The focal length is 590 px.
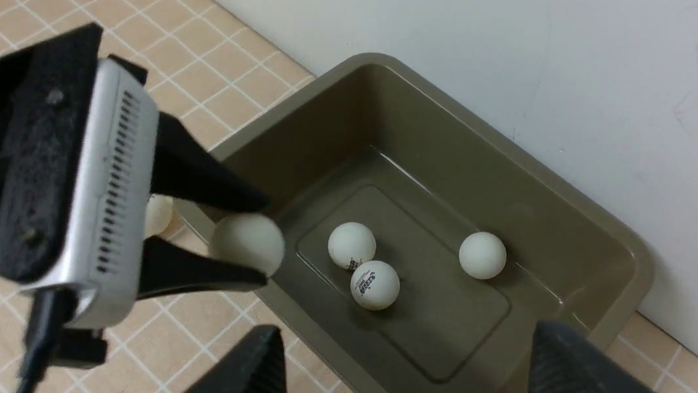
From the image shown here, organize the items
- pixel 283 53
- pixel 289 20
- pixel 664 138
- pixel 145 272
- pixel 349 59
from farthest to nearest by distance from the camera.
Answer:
pixel 283 53 > pixel 289 20 > pixel 349 59 > pixel 664 138 > pixel 145 272

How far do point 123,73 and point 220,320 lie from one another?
321mm

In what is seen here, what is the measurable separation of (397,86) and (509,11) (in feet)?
0.447

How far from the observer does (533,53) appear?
413mm

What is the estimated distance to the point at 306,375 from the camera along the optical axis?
46.4cm

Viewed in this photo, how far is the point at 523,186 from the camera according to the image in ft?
1.551

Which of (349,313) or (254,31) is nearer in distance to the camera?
(349,313)

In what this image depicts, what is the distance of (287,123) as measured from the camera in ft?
1.607

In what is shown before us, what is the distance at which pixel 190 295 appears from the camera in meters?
0.497

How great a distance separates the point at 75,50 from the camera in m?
0.196

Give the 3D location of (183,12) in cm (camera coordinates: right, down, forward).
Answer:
(-17.9, -20.1, 67.1)

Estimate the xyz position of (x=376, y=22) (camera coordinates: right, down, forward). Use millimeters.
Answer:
(24, -149, 515)

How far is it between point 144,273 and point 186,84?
40.8 centimetres

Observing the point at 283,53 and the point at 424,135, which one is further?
the point at 283,53

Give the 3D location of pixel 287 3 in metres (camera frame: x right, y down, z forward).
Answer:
(-0.060, -0.189, 0.594)

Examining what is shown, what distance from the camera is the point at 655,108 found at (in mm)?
370

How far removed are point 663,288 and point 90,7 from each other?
0.631m

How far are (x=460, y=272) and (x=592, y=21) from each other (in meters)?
0.236

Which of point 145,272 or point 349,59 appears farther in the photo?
point 349,59

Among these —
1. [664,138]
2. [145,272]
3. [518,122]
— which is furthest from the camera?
[518,122]

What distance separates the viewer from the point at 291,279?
50.7 cm

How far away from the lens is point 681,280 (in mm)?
445

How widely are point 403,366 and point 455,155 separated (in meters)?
0.183
